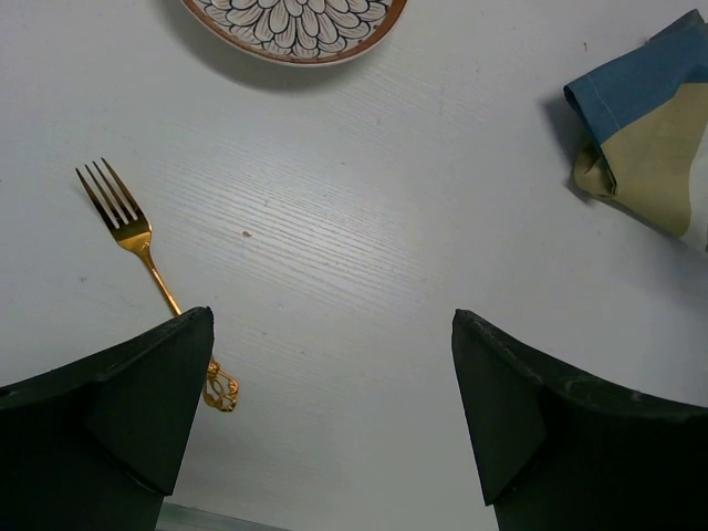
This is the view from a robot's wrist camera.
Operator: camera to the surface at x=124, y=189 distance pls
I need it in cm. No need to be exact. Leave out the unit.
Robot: 31
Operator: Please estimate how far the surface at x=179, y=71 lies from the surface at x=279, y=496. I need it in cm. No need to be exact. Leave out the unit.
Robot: 34
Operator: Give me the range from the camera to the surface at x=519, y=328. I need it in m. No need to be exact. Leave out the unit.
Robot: 0.41
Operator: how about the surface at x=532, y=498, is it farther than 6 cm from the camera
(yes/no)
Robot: Yes.
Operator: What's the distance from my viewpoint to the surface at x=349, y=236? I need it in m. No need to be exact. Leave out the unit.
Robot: 0.37
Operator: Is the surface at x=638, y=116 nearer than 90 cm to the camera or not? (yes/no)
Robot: Yes.
